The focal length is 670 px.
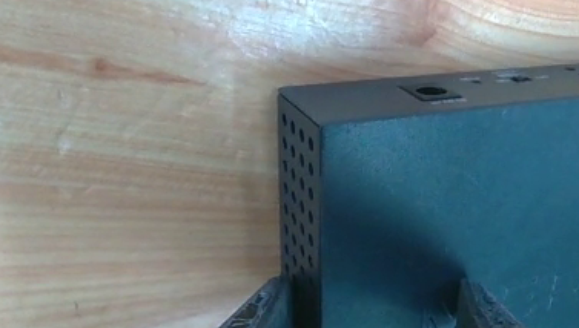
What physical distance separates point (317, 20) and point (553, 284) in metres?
0.083

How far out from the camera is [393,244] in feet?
0.430

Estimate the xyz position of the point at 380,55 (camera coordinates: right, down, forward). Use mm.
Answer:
(20, -23, 144)

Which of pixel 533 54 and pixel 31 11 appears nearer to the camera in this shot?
pixel 31 11

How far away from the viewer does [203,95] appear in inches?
5.29

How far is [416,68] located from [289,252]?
0.050 meters

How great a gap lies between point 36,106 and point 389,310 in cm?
7.8

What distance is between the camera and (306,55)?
138mm

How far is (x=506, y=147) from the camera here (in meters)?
0.132

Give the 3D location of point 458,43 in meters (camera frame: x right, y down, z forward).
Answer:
(0.038, -0.027, 0.149)

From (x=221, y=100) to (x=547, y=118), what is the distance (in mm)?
66

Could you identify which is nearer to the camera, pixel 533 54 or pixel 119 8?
pixel 119 8

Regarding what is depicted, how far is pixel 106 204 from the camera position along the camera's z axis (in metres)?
0.136

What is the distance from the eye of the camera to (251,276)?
153 millimetres

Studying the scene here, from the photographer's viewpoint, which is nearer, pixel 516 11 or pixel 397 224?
pixel 397 224

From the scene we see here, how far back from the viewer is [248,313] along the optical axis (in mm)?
120

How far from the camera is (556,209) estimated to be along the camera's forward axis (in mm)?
143

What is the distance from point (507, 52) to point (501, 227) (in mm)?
43

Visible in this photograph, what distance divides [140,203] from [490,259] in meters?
0.075

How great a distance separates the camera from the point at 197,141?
13.7cm

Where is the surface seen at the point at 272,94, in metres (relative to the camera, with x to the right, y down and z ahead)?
(-0.003, -0.014, 0.139)
